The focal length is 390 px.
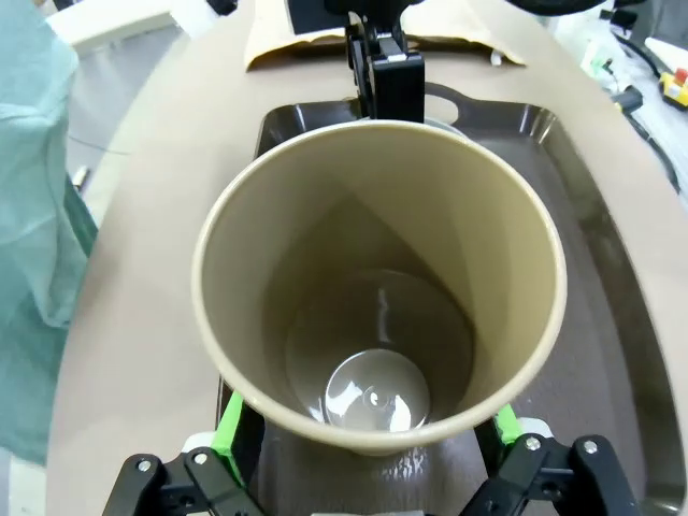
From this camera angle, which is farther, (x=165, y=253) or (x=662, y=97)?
(x=662, y=97)

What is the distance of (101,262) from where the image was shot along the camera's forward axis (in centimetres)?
29.1

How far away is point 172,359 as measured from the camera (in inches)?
9.54

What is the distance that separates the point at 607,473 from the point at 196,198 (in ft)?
1.11

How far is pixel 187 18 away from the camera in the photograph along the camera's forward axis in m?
0.17

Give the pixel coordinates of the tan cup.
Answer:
(377,269)

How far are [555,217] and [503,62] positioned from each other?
0.901ft

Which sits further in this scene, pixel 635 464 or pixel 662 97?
pixel 662 97

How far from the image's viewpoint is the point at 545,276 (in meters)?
0.09

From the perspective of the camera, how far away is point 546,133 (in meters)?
0.34

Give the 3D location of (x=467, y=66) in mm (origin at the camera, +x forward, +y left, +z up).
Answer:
(432, -155, 250)

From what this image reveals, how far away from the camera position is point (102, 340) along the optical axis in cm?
25.1

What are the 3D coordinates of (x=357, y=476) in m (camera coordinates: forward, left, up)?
(0.197, -0.008, -0.119)

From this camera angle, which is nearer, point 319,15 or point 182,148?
point 319,15

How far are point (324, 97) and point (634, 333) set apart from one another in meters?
0.37

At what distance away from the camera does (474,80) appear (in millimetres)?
412

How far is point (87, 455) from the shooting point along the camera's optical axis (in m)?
0.20

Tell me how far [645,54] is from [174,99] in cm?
113.3
